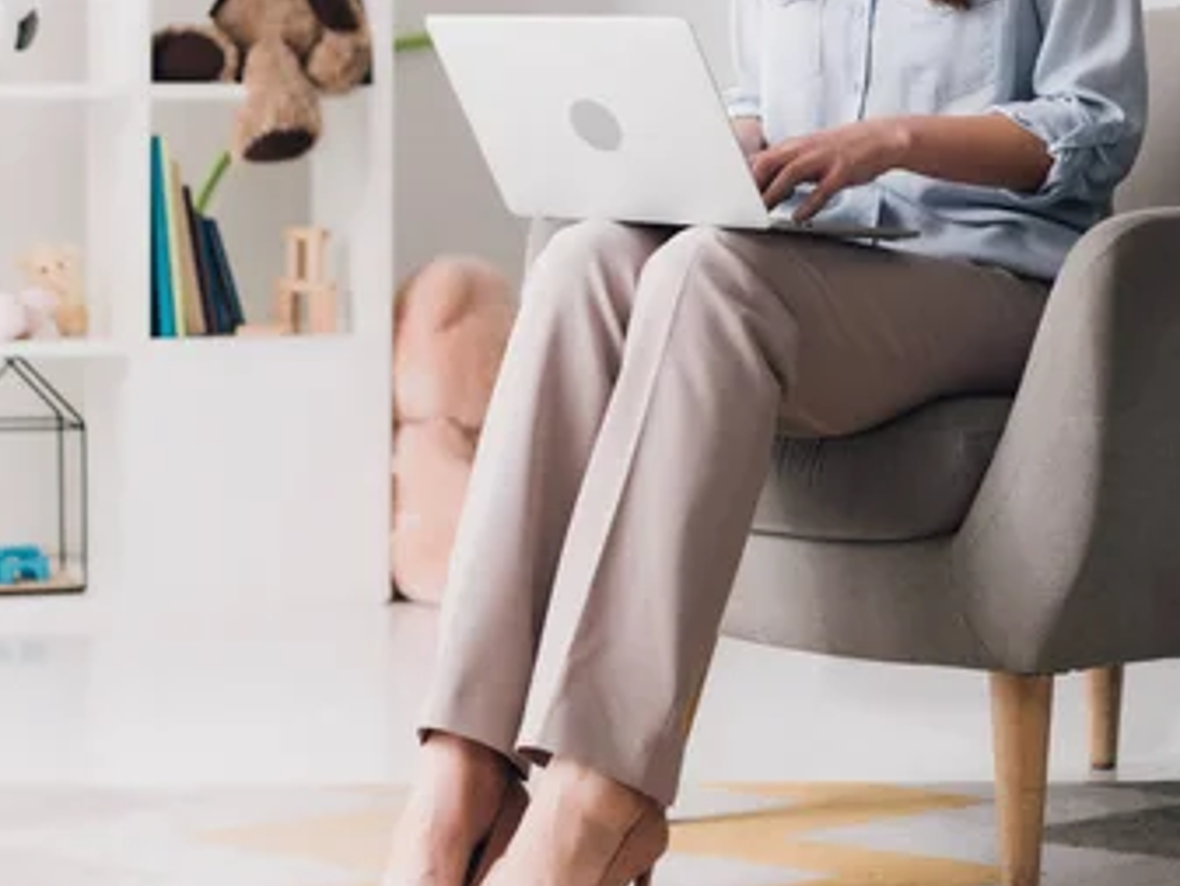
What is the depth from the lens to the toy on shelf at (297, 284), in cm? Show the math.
Edges: (297, 225), (297, 337)
Physical span parallel to the image plane ≈ 14.5 cm
Span in pixels = 337 − 225 = 112 px
Focal length ≈ 3390 px
Depth = focal length × physical span / span in pixels = 3390 × 14.5 / 112 = 438.9 cm
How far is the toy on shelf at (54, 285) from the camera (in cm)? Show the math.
Edges: (49, 244), (60, 337)
Physical span parallel to the image plane ≈ 12.1 cm
Span in pixels = √((60 − 49)² + (337 − 244)²) = 94 px
Depth = focal length × physical span / span in pixels = 3390 × 12.1 / 94 = 436.4 cm
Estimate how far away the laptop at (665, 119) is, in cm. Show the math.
Edges: (427, 21), (905, 240)
Physical span parallel to the image plane ≈ 37.4 cm
Span in pixels = √((905 − 427)² + (240 − 21)²) = 526 px
Depth = focal length × physical span / span in pixels = 3390 × 37.4 / 526 = 241.0 cm
